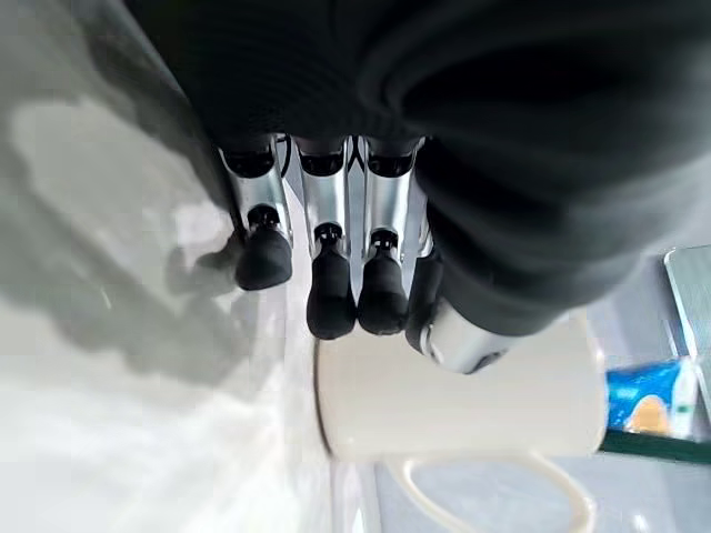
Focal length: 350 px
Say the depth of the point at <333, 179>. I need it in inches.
The point at <333, 179> sits 4.8 in from the camera.

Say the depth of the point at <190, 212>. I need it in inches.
The point at <190, 212> sits 3.6 in from the camera.

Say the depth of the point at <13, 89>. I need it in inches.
The point at <13, 89> sits 1.9 in from the camera.

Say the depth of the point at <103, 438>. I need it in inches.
The point at <103, 438> sits 2.4 in from the camera.

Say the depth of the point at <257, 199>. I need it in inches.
The point at <257, 199> sits 4.4 in from the camera.

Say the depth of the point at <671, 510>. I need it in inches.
The point at <671, 510> sits 12.7 in from the camera.

